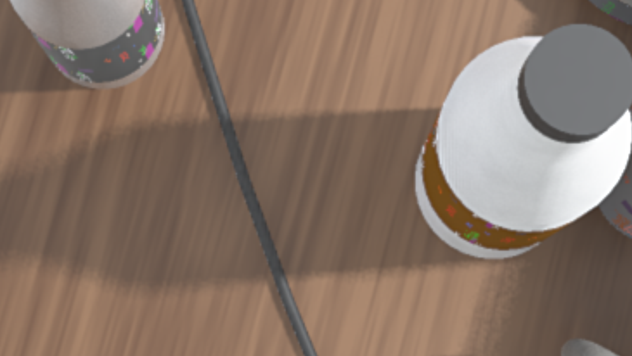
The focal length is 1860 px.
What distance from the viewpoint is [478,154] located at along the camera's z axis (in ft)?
1.85

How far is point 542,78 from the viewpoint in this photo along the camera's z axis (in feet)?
1.62

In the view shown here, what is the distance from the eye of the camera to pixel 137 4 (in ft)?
2.08

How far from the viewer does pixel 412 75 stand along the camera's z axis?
0.73 m

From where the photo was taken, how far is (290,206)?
2.364 ft

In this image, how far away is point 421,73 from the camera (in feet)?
2.39
